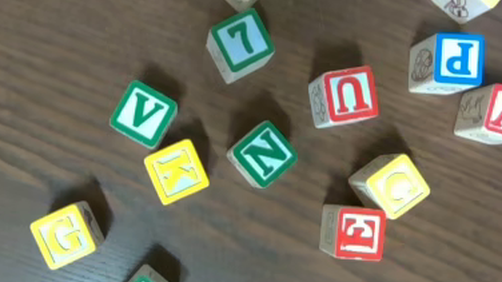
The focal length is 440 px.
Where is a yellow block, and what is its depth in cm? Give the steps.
Position in the image: (174, 166)
Endpoints: (152, 182), (200, 161)
Span in pixels = √((200 − 152)² + (182 − 161)²) = 52 px
Actual span ≈ 3.0 cm
Depth = focal length × actual span ÷ span in pixels = 440 × 3.0 ÷ 52 = 25.4 cm
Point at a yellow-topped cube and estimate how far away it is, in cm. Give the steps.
Position in the image: (67, 233)
Endpoints: (57, 211), (79, 259)
Span in pixels = √((79 − 57)² + (259 − 211)²) = 53 px
Actual span ≈ 3.0 cm
Depth = focal length × actual span ÷ span in pixels = 440 × 3.0 ÷ 53 = 24.9 cm
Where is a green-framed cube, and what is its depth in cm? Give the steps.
Position in the image: (144, 112)
Endpoints: (130, 138), (157, 90)
Span in pixels = √((157 − 130)² + (138 − 90)²) = 55 px
Actual span ≈ 3.2 cm
Depth = focal length × actual span ÷ span in pixels = 440 × 3.2 ÷ 55 = 25.6 cm
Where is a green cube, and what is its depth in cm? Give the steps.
Position in the image: (239, 44)
Endpoints: (227, 20), (253, 71)
Span in pixels = √((253 − 227)² + (71 − 20)²) = 57 px
Actual span ≈ 3.3 cm
Depth = focal length × actual span ÷ span in pixels = 440 × 3.3 ÷ 57 = 25.5 cm
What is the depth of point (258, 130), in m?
0.254
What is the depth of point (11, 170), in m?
0.279
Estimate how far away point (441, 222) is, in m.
0.289
